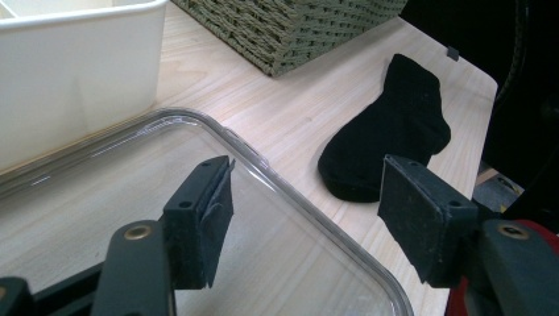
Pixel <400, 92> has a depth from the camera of 31.3 centimeters.
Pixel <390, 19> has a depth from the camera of 47.8 centimeters.
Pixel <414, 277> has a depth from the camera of 18.1 centimeters.
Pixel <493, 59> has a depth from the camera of 89.4 centimeters.
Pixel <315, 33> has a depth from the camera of 27.2 centimeters.
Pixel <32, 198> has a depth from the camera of 13.6 centimeters.
